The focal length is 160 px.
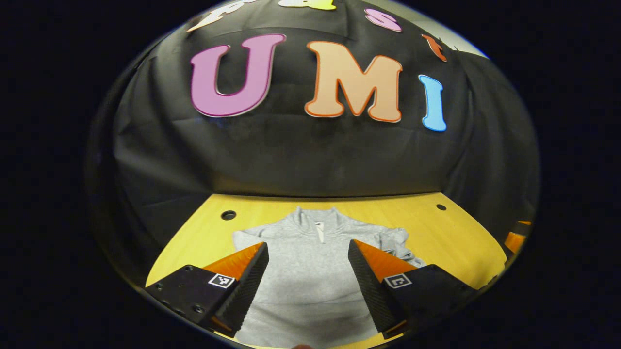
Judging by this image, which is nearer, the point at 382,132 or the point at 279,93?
the point at 279,93

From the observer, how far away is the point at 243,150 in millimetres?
447

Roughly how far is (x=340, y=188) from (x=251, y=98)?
0.44 metres

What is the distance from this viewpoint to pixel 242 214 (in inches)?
17.57

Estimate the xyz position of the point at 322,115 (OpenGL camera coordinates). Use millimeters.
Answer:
(36, 203, -417)

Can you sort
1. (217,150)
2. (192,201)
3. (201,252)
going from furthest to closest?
(192,201) > (217,150) > (201,252)

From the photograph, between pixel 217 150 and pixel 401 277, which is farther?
pixel 217 150

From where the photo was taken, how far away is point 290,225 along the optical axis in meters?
0.39

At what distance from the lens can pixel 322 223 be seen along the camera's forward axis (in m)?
0.41

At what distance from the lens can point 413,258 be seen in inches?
10.25

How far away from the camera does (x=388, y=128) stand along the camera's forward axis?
435 millimetres

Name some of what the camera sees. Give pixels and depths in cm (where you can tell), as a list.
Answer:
- yellow wooden table (461,242)
- grey zip-collar sweatshirt (310,261): 28.2 cm

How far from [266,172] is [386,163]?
0.41 m

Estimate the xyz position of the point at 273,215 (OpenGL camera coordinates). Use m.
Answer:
(-0.113, -0.137, -0.457)

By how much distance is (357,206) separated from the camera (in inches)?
20.50

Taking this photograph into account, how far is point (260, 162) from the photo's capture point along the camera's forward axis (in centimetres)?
47.7

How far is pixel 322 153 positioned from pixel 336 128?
0.10m

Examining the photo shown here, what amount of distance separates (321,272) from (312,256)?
2.09 inches
